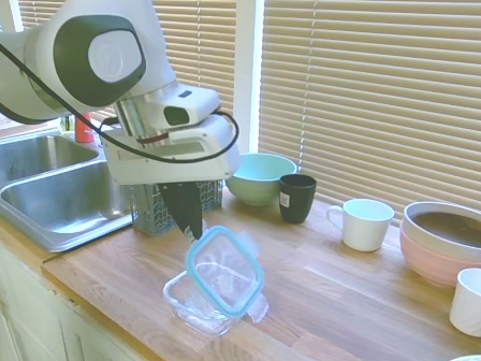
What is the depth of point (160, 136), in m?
0.526
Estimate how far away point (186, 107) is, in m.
0.481
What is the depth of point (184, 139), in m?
0.521
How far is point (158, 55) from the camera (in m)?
0.484
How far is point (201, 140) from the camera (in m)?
0.511
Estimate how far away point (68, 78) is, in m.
0.396
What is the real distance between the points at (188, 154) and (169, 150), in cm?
3.1
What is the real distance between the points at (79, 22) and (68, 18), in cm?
1.2
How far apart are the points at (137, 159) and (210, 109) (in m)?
0.136
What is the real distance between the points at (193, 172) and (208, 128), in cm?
7.2
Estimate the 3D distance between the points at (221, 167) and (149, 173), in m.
0.116
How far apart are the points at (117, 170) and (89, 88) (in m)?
0.207
